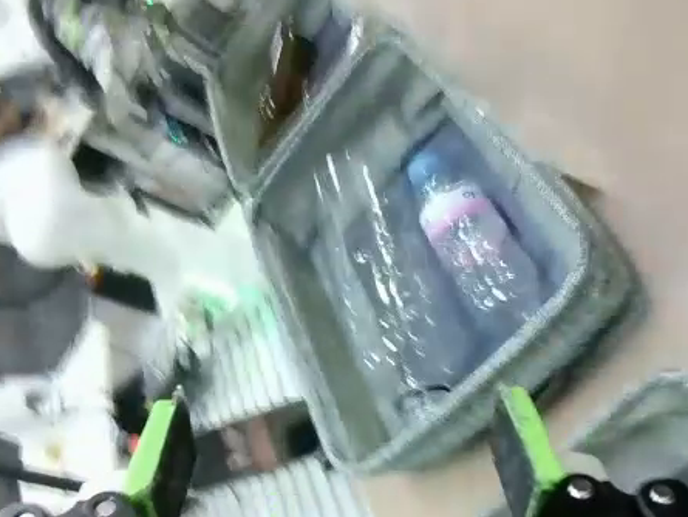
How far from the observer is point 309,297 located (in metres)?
0.486

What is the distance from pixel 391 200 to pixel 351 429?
0.671ft

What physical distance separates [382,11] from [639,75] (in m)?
0.368

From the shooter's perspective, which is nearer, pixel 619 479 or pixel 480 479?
pixel 619 479

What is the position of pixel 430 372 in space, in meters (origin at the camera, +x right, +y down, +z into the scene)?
(0.066, 0.086, 0.418)

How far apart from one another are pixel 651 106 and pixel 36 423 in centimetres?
126.2

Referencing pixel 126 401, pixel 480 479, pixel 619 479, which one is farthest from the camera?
pixel 126 401

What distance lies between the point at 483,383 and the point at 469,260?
0.101 meters

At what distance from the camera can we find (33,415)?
3.525 ft

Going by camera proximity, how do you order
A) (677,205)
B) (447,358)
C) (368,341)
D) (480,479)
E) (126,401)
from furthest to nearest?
(126,401) > (368,341) > (447,358) > (480,479) > (677,205)

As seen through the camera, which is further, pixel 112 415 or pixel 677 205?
pixel 112 415

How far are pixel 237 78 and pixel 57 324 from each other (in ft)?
11.405

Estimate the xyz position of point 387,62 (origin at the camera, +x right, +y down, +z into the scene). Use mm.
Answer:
(37, -166, 458)

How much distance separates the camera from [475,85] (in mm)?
495

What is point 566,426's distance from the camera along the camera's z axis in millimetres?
335

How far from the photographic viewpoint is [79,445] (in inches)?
38.86

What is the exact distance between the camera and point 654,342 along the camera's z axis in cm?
30.9

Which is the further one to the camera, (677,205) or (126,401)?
(126,401)

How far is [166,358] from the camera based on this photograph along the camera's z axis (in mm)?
944

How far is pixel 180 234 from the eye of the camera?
0.855 meters

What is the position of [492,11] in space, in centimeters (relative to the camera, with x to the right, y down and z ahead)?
(14.8, -24.4, 50.7)

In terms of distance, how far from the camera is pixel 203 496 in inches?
32.45

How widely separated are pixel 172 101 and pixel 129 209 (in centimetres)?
156.7
